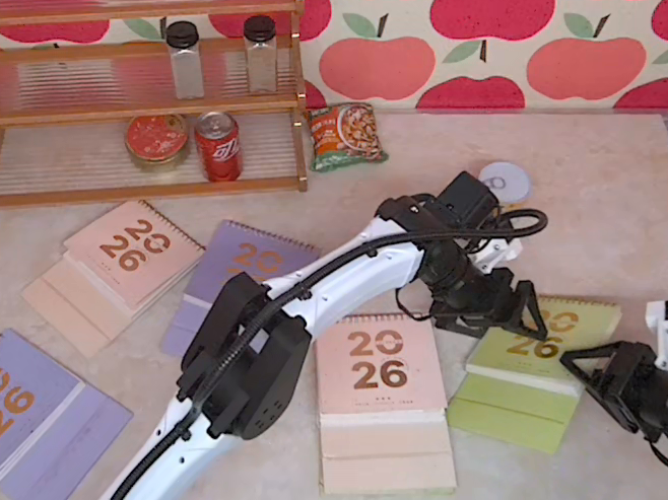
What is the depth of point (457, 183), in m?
0.843
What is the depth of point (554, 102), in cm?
124.6
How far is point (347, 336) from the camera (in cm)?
94.2
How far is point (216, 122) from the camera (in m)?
1.056
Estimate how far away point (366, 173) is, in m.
1.147
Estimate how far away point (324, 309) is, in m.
0.664
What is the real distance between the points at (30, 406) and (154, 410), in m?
0.149
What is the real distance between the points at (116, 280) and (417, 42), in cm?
58.4
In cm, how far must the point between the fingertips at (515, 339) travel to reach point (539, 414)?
11.7
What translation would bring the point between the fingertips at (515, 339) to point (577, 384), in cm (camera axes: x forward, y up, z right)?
-12.0, -2.5, 3.2
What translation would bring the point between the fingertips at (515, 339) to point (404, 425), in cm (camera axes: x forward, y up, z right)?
-5.2, -9.1, -14.6
